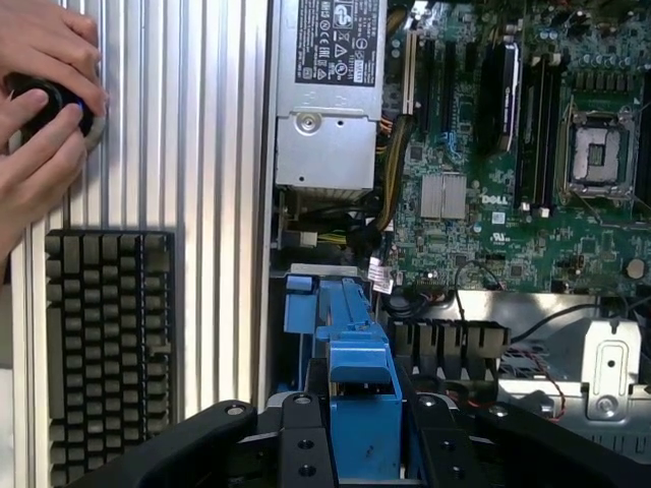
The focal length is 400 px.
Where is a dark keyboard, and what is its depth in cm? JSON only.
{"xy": [112, 279], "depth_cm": 39.6}
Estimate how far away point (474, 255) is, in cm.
40.9
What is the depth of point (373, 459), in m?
0.111
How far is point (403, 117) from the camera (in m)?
0.325
